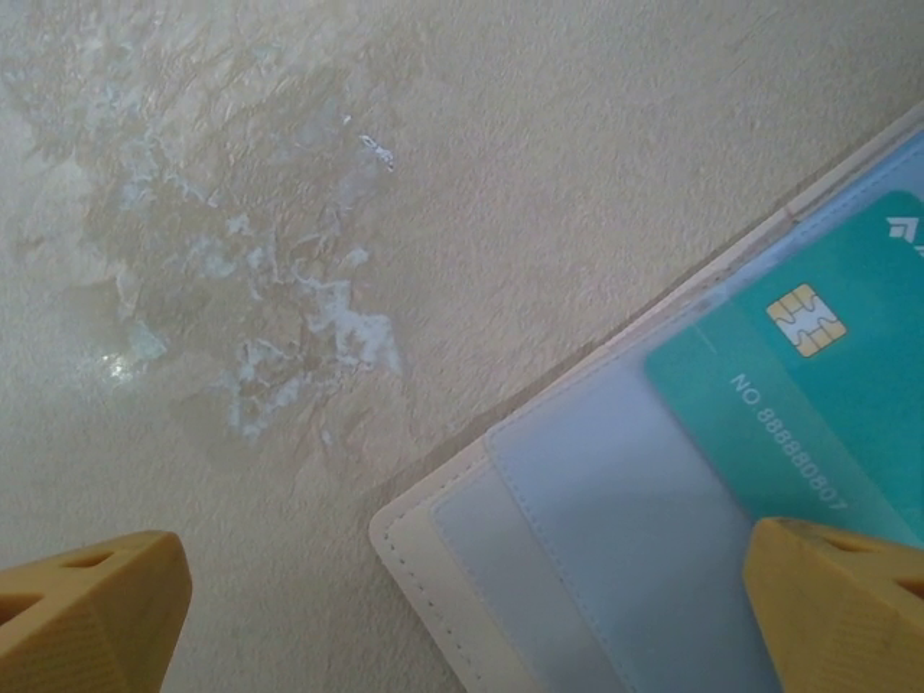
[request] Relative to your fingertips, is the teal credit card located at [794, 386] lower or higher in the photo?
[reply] Higher.
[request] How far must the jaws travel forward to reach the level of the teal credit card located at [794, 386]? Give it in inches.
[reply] About 0.7 inches.
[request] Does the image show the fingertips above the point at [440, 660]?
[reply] Yes.
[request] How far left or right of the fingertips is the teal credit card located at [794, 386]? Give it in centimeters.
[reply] Right: 5.9 centimeters.
